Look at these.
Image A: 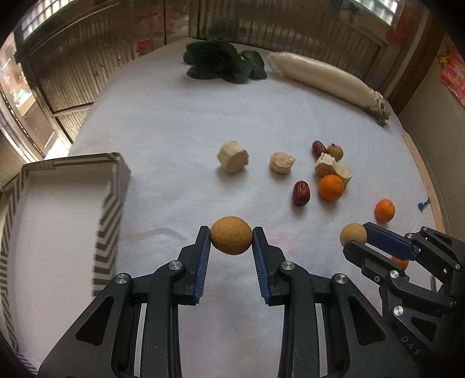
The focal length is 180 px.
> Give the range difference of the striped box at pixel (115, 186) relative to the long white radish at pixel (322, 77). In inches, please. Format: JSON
{"value_in": -5.7}
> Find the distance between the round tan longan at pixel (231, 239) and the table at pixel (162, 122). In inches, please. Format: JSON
{"value_in": 7.8}
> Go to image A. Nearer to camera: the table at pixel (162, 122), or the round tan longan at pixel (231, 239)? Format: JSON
{"value": "round tan longan"}
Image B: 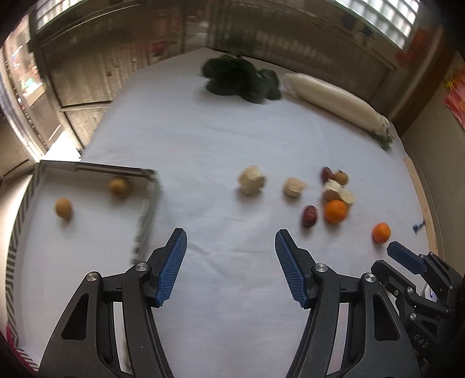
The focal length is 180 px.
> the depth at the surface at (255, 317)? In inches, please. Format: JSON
{"value_in": 5.9}
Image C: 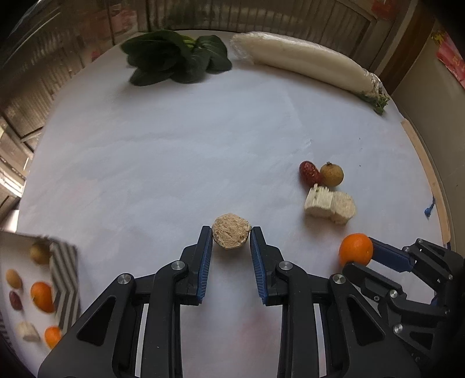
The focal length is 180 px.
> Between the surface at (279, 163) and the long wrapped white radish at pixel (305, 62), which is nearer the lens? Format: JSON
{"value": "surface at (279, 163)"}
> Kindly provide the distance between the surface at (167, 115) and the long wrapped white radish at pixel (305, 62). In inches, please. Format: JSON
{"value_in": 9.2}
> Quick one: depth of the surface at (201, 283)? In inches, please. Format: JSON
{"value_in": 2.9}
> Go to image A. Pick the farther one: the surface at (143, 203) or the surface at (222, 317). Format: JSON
{"value": "surface at (143, 203)"}
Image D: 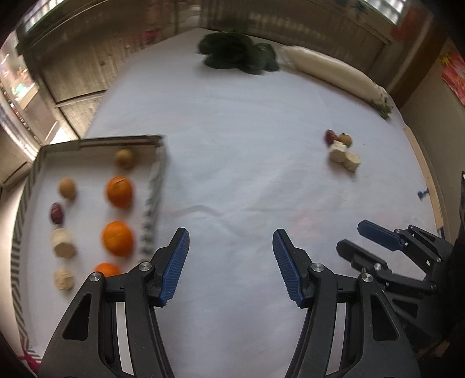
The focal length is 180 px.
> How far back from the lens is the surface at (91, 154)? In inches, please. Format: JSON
{"value_in": 7.0}
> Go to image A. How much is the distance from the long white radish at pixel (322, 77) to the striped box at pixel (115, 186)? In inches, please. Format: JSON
{"value_in": 16.3}
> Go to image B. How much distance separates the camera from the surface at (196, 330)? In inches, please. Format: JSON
{"value_in": 5.3}
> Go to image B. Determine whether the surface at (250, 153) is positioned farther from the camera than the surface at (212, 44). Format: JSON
{"value": false}
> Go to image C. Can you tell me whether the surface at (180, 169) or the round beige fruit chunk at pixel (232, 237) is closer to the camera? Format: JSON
{"value": "round beige fruit chunk at pixel (232, 237)"}
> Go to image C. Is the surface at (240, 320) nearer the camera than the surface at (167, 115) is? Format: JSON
{"value": true}
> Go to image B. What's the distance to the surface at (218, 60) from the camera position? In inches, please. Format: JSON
{"value_in": 10.9}
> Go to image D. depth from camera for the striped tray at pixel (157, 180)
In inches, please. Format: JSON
{"value_in": 6.3}
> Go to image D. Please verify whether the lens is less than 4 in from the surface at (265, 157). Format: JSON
{"value": false}
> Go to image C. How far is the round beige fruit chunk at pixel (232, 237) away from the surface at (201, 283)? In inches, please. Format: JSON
{"value_in": 1.8}
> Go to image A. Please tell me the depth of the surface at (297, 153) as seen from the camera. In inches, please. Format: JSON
{"value_in": 8.8}
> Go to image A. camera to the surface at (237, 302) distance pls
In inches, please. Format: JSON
{"value_in": 5.4}
